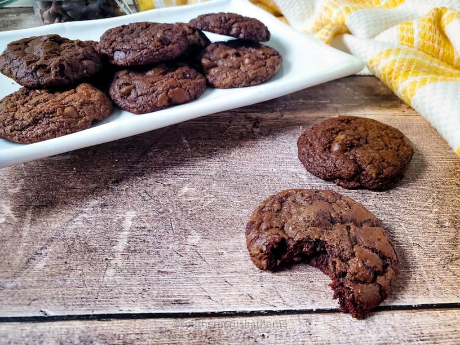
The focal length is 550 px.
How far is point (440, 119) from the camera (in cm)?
33.7
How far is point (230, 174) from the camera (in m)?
0.305
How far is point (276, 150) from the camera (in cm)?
32.1
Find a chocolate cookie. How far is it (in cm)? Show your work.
Position in the image: (326, 244)
Opposite edges: (257, 208), (395, 279)
Size in the image = √((395 - 257)² + (279 - 208)²) = 155 px
Actual size ≈ 7.2 cm
Distance from the camera = focal length · actual size / size in the image = 550 · 7.2 / 155 = 25.5 cm
